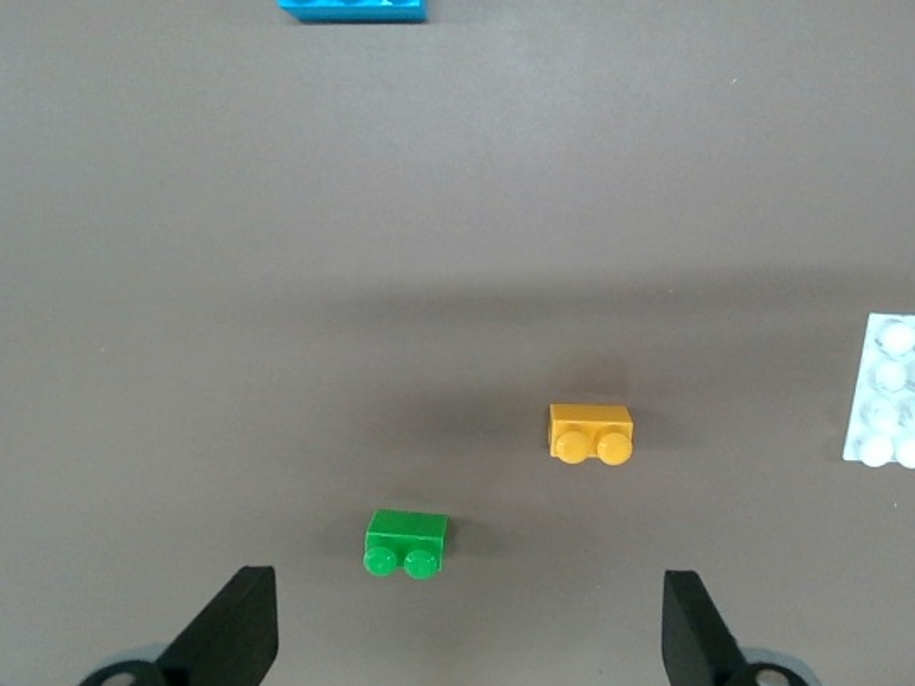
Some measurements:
Is the yellow block at [583, 432] at a distance of less than 19 cm from the tips of the gripper fingers?
Nope
Ignoring left-right and up-down, how far ahead of the fingers along the approach axis is the green two-stud brick at [404, 540]?
Approx. 35.8 cm
is the green two-stud brick at [404, 540] more right than the gripper fingers
Nope
